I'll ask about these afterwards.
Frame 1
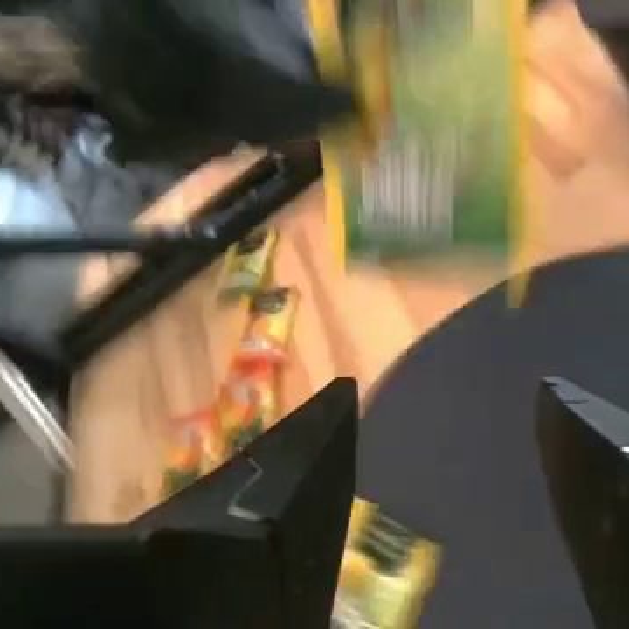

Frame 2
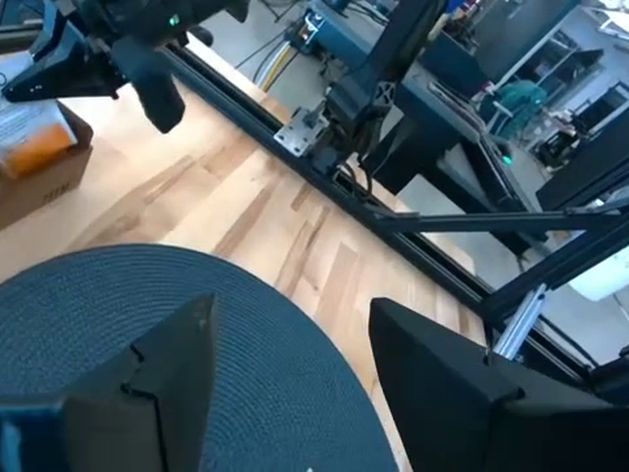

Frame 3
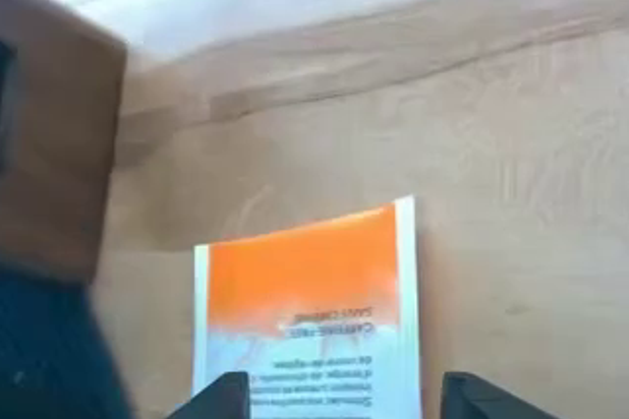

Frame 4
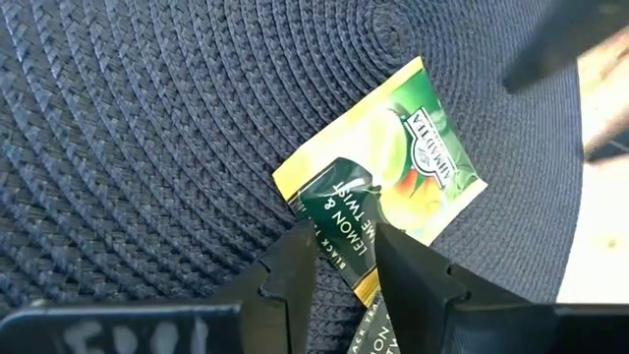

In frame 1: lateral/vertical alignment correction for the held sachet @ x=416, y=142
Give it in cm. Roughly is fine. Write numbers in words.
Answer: left by one centimetre; up by five centimetres
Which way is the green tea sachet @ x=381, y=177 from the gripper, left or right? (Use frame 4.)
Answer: right
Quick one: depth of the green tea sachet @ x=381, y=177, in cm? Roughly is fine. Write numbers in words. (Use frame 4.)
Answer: eleven centimetres
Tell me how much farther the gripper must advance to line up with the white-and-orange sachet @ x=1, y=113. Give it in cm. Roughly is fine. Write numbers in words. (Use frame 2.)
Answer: twenty-three centimetres
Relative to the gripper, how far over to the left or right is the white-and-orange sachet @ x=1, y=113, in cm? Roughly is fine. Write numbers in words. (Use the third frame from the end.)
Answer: left by twenty centimetres
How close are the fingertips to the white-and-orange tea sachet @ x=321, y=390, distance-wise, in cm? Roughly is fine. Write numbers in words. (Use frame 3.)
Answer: three centimetres
